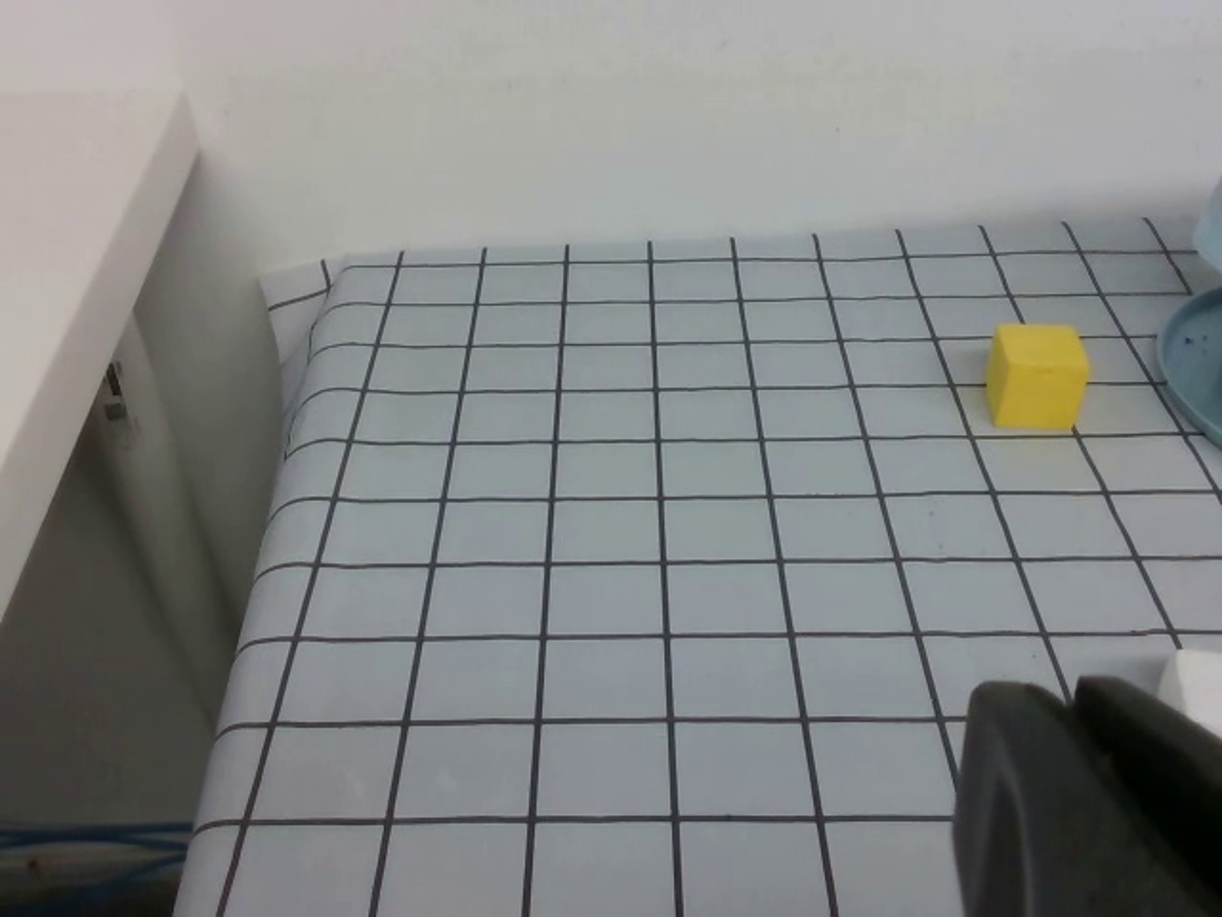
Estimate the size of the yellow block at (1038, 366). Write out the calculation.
Real size ≈ 5.2 cm
Opposite edges: (1038, 325), (1038, 426)
Size in the image = 426 - 325 = 101 px
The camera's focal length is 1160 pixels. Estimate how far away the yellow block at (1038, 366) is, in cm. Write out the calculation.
Depth = focal length · real size / size in the image = 1160 · 5.2 / 101 = 59.7 cm
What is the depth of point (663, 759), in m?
0.45
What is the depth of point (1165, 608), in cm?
50.4
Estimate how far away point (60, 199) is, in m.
0.59
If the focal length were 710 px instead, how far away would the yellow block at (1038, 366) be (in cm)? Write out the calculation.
Depth = focal length · real size / size in the image = 710 · 5.2 / 101 = 36.6 cm
